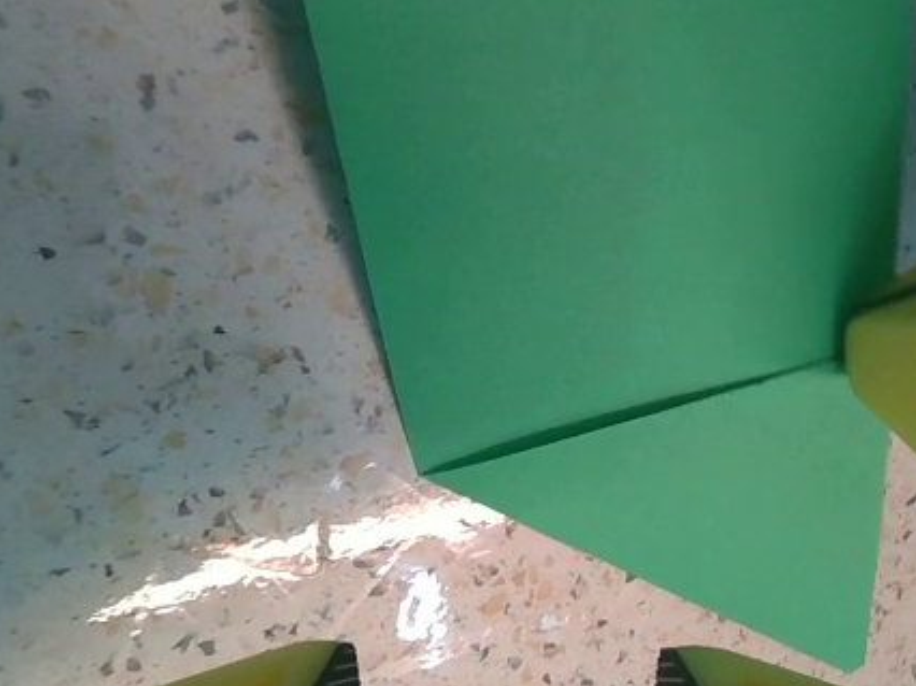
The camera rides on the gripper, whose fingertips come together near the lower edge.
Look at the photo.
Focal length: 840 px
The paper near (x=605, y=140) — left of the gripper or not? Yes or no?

No.

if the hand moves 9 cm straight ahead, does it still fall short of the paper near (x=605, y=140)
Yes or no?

No.

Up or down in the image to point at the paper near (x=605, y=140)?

Up.

